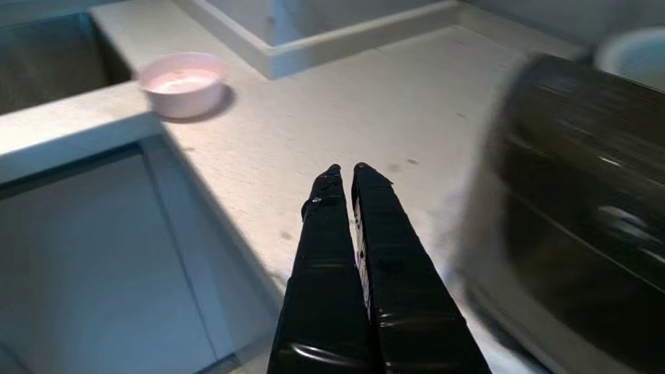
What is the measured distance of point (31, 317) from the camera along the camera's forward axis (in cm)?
68.9

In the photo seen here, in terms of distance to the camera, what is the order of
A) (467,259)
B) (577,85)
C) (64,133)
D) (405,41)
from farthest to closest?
1. (405,41)
2. (64,133)
3. (467,259)
4. (577,85)

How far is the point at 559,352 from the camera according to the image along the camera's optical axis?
0.269m

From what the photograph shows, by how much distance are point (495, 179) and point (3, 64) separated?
1016 millimetres

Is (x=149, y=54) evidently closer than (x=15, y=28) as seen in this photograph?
Yes

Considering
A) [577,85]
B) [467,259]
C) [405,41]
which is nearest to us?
[577,85]

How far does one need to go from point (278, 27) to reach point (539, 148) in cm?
50.1

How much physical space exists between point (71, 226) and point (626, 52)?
707 mm

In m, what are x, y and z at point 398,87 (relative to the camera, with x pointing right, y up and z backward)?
(0.096, 0.145, -0.650)

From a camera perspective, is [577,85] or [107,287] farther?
[107,287]

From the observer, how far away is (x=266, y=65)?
659 mm

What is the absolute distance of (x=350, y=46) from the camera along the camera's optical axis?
2.380 ft

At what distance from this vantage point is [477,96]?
629 millimetres

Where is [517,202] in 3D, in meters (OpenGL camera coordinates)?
(0.104, -0.009, -0.247)

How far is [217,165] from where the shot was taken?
50.8 cm

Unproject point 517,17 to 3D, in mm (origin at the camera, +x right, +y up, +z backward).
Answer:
(312, 286, -753)

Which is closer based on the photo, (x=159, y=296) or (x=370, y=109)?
(x=370, y=109)

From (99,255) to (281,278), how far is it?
0.458 m

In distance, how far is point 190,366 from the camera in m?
1.033

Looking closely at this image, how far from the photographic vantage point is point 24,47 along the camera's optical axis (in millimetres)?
881

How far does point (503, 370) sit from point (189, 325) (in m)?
0.790

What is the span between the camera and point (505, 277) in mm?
285

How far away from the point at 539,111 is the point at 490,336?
17.4cm
